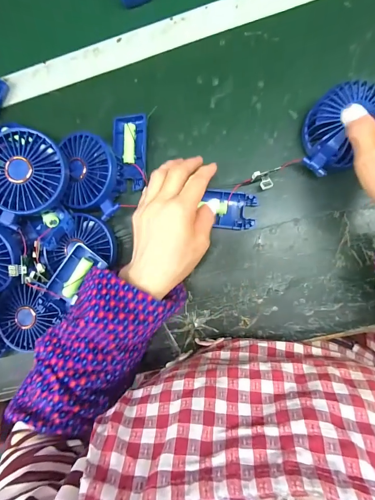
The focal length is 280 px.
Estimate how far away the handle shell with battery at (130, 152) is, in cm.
36.2
